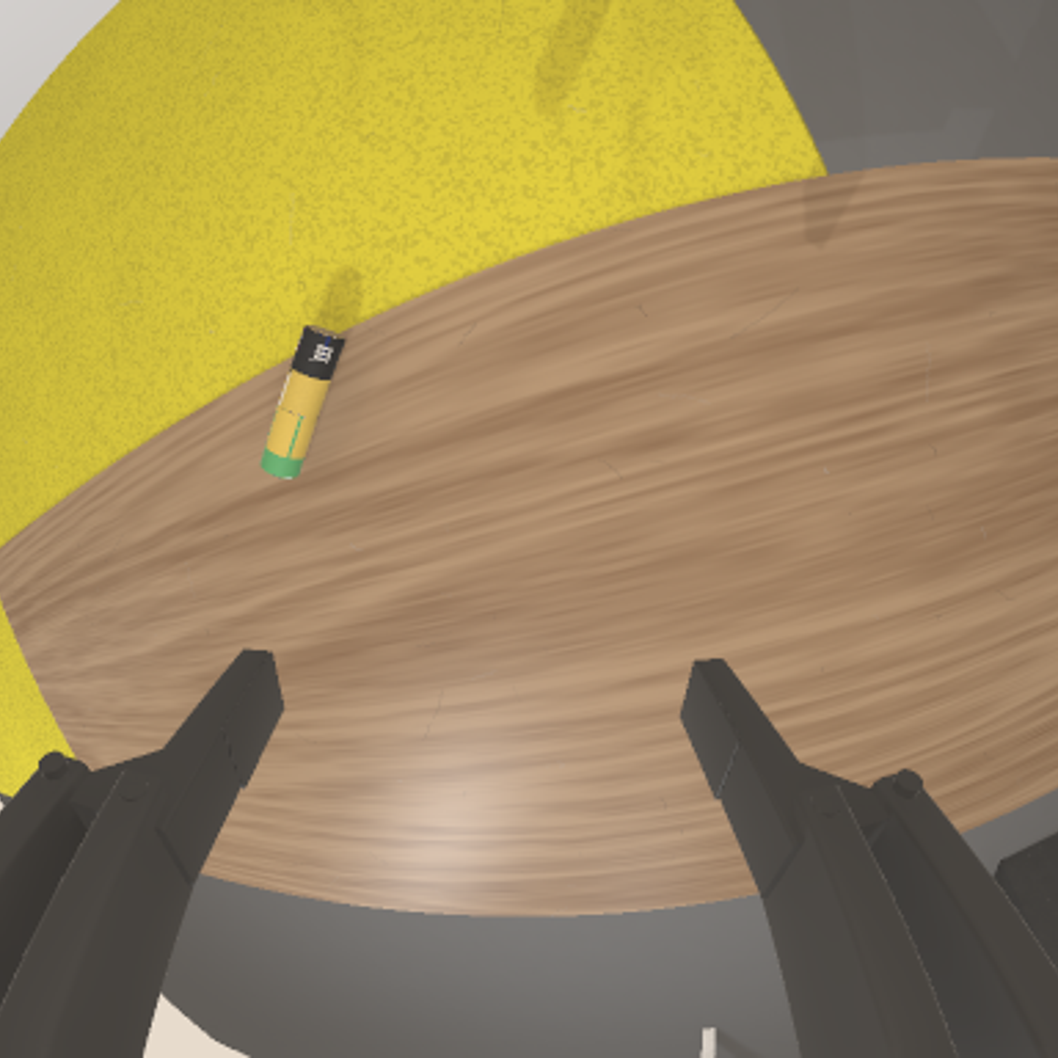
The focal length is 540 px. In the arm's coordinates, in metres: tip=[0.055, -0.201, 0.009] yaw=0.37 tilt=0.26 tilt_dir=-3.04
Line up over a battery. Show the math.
Battery: pixel (301, 400)
Spot straight below the gripper: (549, 553)
Error right in the picture ≈ -0.078 m
Error up in the picture ≈ 0.046 m
Picture right, in the arm's axes = (cos(yaw), sin(yaw)) = (cos(0.37), sin(0.37)) = (0.932, 0.362)
Picture up, in the arm's axes = (-sin(yaw), cos(yaw)) = (-0.362, 0.932)
Move = error right * picture right + error up * picture up = -0.078 * (0.932, 0.362) + 0.046 * (-0.362, 0.932) = (-0.089, 0.015) m
Goal = tip + move = (0.055, -0.201) + (-0.089, 0.015) = (-0.034, -0.186) m
Length of the move = sqrt((-0.089)^2 + 0.015^2) = 0.090 m
Lined up before moving (within 0.02 m)? 0.090 >= 0.02, so no
